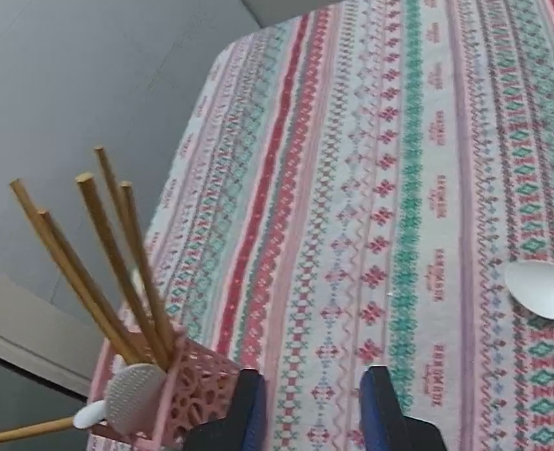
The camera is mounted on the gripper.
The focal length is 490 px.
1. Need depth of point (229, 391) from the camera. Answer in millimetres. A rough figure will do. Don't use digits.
Three hundred eleven millimetres.
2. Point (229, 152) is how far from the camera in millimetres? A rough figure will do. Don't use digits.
Five hundred twenty-nine millimetres.
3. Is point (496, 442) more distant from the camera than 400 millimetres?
No.
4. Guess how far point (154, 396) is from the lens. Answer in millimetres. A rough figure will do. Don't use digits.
Two hundred fifty-nine millimetres.
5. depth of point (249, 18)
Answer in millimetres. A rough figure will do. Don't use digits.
One thousand eighty-six millimetres.
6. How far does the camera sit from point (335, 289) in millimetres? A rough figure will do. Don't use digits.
Three hundred fifty-seven millimetres.
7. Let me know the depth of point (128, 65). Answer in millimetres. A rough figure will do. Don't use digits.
Seven hundred seventy-four millimetres.
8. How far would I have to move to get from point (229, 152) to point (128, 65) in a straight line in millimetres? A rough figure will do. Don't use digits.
Three hundred seventy-two millimetres.
